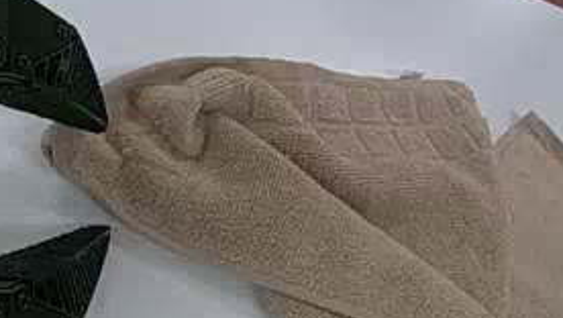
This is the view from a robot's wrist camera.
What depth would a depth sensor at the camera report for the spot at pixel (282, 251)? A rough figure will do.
approximately 0.22m
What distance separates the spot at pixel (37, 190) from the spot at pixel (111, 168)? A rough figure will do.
approximately 0.04m
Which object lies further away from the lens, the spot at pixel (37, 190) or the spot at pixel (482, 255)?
the spot at pixel (482, 255)
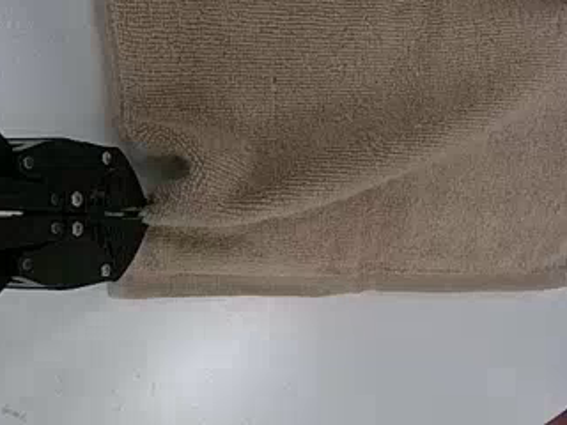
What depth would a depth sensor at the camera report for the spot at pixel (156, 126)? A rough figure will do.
approximately 0.19m
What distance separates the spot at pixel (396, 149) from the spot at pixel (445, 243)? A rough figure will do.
approximately 0.08m
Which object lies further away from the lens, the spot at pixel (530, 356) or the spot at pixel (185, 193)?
the spot at pixel (530, 356)
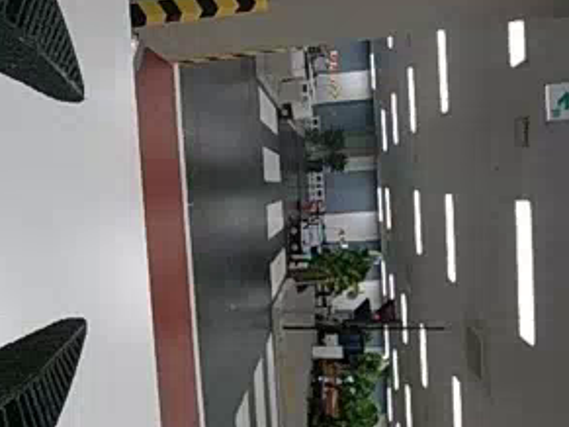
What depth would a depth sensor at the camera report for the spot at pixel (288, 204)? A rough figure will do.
approximately 9.05m
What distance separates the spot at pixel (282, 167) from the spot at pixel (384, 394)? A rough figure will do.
approximately 6.01m
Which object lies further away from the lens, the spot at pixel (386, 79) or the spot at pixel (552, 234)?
the spot at pixel (386, 79)
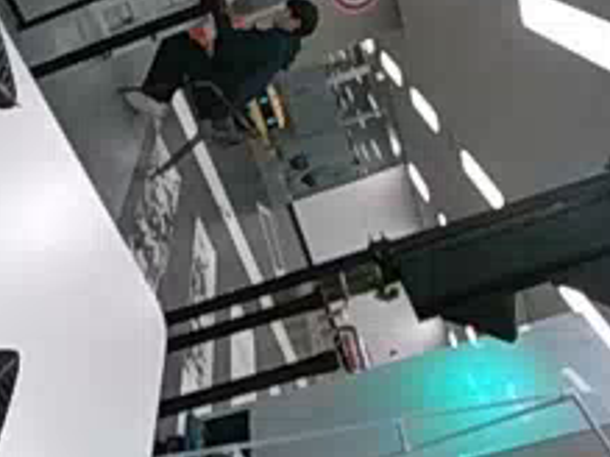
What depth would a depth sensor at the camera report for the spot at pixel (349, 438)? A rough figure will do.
approximately 2.35m
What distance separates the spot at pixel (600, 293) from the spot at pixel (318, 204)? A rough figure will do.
approximately 7.09m
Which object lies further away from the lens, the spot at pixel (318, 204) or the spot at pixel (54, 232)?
the spot at pixel (318, 204)
